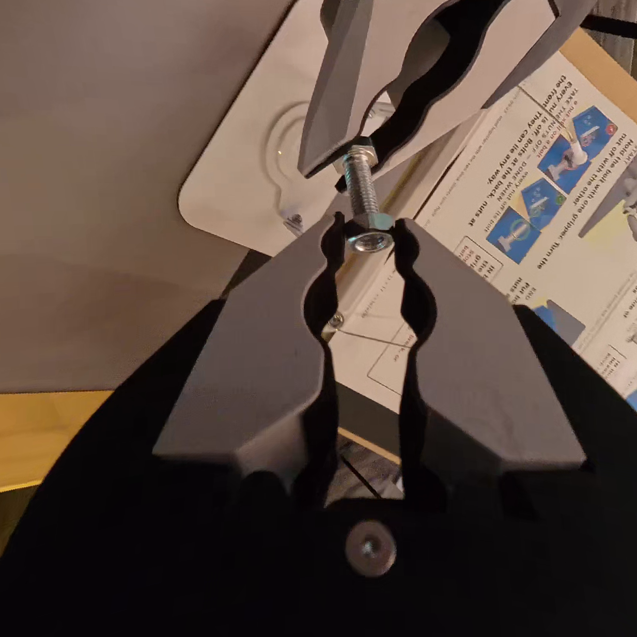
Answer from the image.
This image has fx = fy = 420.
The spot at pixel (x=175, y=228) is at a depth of 0.372 m.
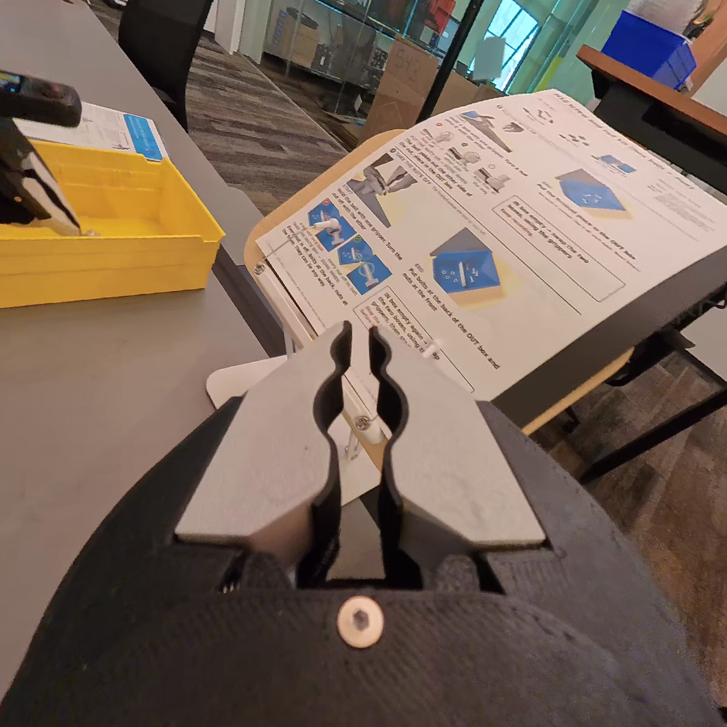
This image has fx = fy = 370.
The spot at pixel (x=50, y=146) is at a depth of 0.498 m.
